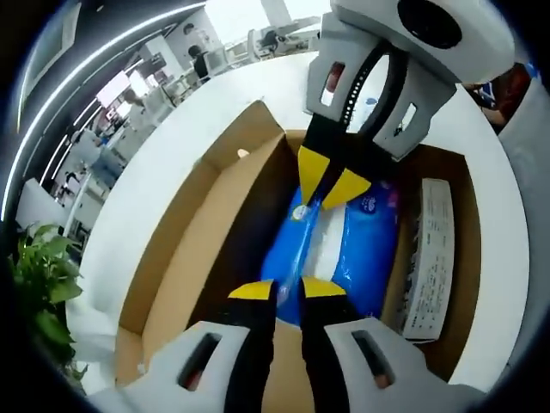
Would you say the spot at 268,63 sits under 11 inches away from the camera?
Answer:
No.
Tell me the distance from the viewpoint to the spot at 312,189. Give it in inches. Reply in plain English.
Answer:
Close to 5.0 inches.
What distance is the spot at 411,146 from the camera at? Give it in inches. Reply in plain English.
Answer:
It's about 3.3 inches away.
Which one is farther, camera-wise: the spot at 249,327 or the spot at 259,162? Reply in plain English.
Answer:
Looks like the spot at 259,162.
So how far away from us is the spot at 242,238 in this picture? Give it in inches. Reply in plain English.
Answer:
It's roughly 4.7 inches from the lens.
